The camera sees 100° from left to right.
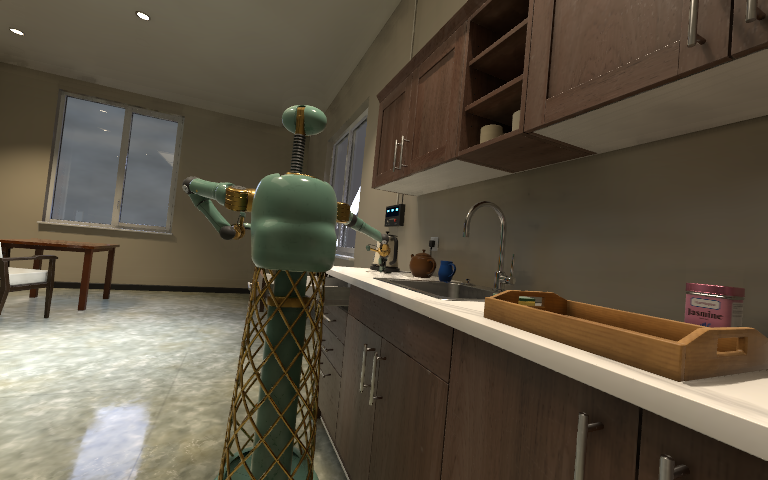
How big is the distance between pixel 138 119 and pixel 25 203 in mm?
2794

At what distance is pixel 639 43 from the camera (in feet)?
2.283

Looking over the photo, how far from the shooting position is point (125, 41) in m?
3.820

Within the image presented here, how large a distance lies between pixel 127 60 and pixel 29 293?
11.151ft

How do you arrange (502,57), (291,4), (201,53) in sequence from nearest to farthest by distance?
1. (502,57)
2. (291,4)
3. (201,53)

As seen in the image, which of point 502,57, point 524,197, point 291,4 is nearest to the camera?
point 502,57

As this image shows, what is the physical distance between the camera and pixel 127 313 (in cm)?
384.2

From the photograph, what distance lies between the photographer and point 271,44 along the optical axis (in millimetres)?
3607

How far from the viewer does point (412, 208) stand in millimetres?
2235

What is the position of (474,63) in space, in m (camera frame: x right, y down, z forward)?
(0.346, -0.675, 1.238)

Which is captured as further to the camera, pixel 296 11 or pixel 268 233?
pixel 296 11

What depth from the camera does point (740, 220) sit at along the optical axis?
75.9 centimetres

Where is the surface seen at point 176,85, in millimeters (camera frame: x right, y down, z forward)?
(-3111, -2316, 4850)

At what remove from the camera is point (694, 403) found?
332 millimetres

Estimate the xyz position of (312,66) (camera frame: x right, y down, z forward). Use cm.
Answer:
(-87.9, -213.2, 397.5)

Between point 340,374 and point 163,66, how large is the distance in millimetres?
4921

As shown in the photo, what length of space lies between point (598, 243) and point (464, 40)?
3.009 feet

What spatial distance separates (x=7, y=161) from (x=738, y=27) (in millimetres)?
7339

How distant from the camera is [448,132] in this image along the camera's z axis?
1322 millimetres

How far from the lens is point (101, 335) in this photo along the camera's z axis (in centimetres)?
300.2

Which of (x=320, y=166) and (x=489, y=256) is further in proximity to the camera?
(x=320, y=166)

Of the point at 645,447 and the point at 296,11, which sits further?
the point at 296,11

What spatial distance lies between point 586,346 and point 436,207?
1514mm
